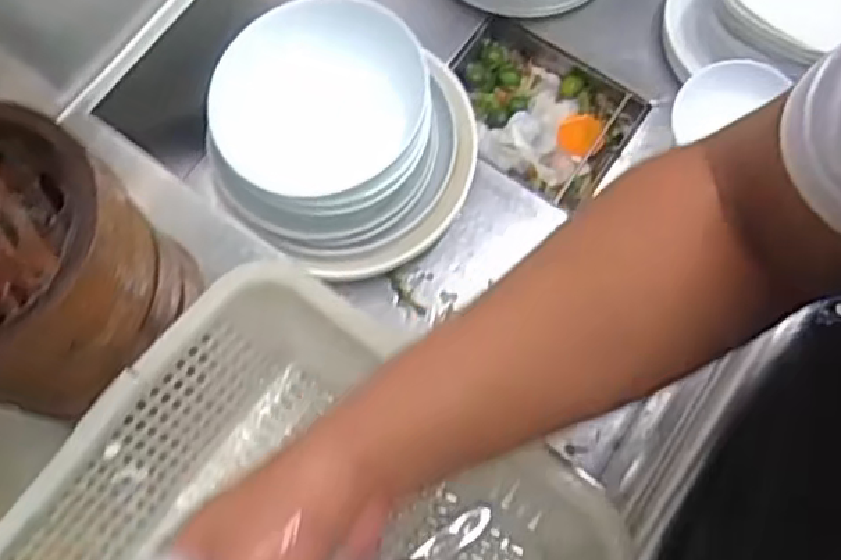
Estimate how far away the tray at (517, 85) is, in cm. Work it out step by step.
Endpoints: (452, 59), (616, 162)
Physical size ≈ 21.1 cm
Size in pixels = √((616 − 452)² + (162 − 59)²) = 194 px
Focal length ≈ 900 px
Depth = focal length × physical size / size in pixels = 900 × 21.1 / 194 = 97.9 cm
